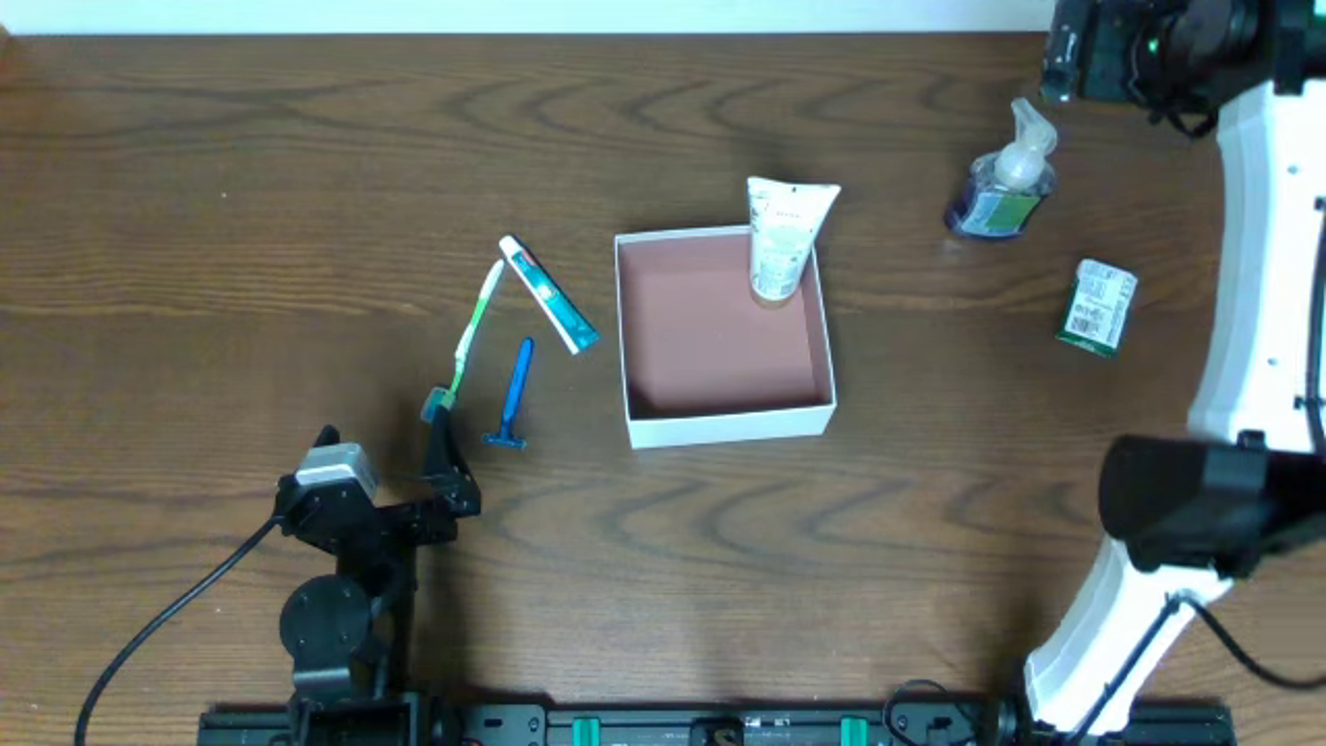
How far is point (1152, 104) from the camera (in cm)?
63.5
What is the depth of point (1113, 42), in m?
0.626
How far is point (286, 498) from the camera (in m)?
0.710
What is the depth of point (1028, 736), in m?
0.681
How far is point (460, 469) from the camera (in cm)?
74.8
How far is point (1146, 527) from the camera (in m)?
0.504
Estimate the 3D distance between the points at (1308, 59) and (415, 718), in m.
0.643
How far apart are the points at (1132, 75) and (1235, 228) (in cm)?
18.5
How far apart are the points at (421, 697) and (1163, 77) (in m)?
0.638
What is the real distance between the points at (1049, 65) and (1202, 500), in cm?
33.7
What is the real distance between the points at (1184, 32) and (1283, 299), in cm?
19.4
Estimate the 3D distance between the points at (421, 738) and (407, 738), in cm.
2.2
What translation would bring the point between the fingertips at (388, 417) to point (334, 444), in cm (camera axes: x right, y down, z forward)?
-4.4, 2.2, 0.3
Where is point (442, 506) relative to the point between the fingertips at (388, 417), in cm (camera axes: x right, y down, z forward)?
5.0, 6.8, -2.9
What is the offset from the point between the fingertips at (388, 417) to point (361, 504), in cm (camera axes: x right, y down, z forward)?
-0.1, 6.1, -6.5
